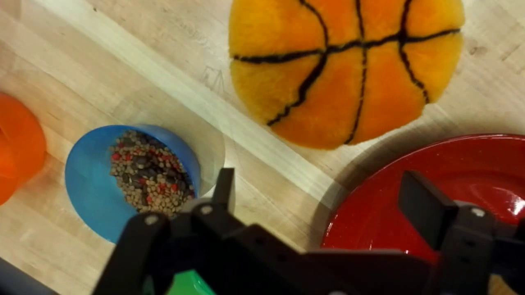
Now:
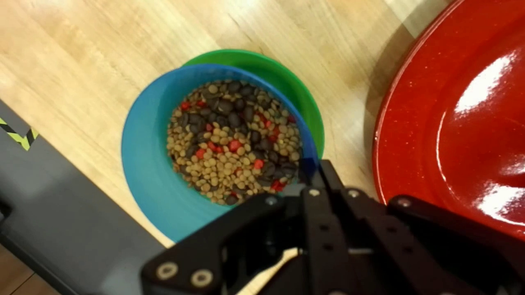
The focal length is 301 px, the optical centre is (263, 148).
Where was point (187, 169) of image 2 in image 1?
out of view
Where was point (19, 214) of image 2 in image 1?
out of view
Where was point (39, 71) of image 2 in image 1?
[68, 259]
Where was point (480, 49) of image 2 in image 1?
[373, 217]
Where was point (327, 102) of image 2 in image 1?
hidden
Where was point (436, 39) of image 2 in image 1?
[341, 220]
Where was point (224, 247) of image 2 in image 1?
on the gripper
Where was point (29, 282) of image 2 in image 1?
out of view
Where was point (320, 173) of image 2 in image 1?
on the gripper
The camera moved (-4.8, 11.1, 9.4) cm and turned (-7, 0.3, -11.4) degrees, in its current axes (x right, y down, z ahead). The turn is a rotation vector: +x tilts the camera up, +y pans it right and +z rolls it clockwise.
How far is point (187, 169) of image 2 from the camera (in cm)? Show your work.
Match in image 1: out of view, so can't triangulate
Depth ~ 22.8 cm
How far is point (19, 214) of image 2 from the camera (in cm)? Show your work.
Match in image 1: out of view, so can't triangulate
Depth ~ 208.7 cm
